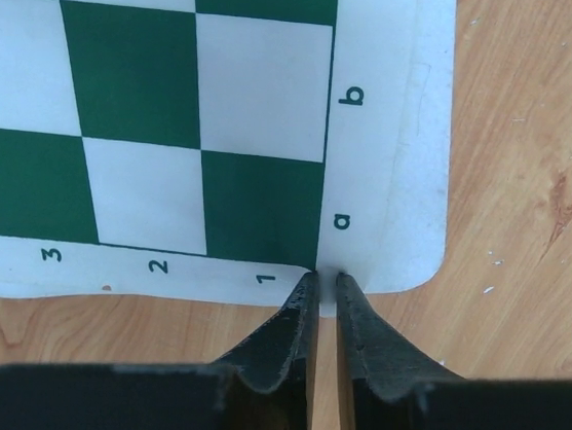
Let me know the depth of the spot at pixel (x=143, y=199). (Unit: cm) 14.8
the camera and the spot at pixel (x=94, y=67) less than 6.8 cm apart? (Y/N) N
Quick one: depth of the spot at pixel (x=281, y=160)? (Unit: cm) 13.5
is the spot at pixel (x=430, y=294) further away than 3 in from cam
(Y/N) Y
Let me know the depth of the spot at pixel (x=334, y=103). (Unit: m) 0.126
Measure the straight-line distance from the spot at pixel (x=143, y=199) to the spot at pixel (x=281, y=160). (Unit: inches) 1.9
